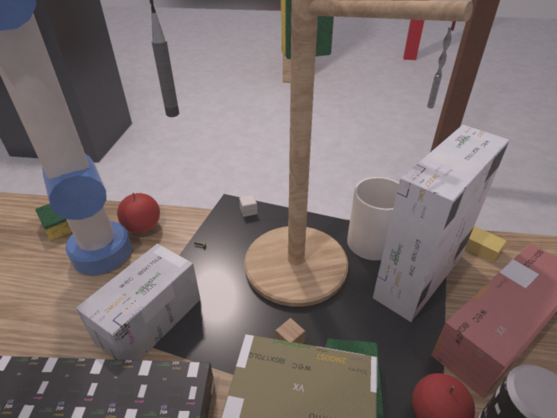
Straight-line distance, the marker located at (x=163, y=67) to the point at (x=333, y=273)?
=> 352 mm or so.
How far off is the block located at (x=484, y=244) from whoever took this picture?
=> I'd say 606 mm.
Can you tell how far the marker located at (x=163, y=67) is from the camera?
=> Roughly 372 mm from the viewpoint.
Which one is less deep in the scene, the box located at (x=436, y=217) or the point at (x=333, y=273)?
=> The box located at (x=436, y=217), by the look of it.
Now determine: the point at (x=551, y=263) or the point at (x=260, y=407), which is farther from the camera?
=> The point at (x=551, y=263) is farther.
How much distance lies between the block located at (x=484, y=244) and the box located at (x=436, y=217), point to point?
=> My estimate is 241 mm.
